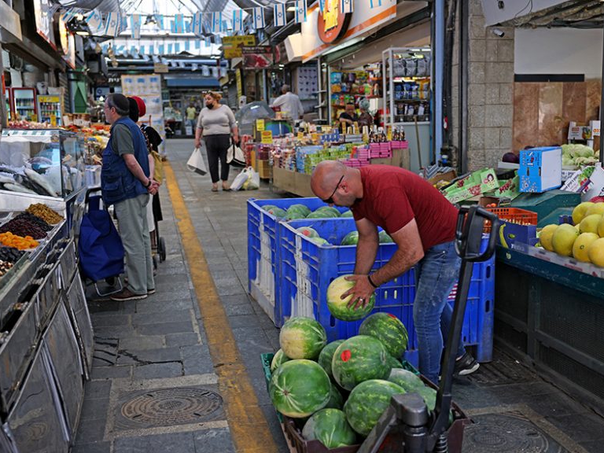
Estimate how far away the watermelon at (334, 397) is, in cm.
364.3
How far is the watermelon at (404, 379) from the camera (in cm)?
361.1
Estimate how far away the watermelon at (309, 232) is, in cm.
511.1
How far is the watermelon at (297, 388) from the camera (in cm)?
352.3
